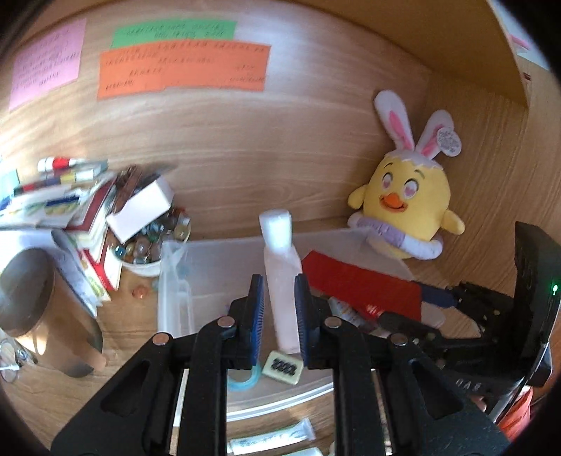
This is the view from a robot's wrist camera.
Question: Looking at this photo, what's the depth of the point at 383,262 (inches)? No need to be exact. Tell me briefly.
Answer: In this image, the depth of the point at 383,262 is roughly 10 in.

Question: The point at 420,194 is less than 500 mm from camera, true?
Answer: Yes

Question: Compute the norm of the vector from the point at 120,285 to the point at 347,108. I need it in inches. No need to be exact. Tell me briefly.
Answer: The distance separating the point at 120,285 and the point at 347,108 is roughly 16 in.

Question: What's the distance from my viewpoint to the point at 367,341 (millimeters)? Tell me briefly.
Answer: From where the picture was taken, the point at 367,341 is about 72 mm away.

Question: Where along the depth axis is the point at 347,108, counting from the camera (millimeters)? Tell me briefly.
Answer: The point at 347,108 has a depth from the camera of 281 mm.

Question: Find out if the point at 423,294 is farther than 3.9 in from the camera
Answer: Yes

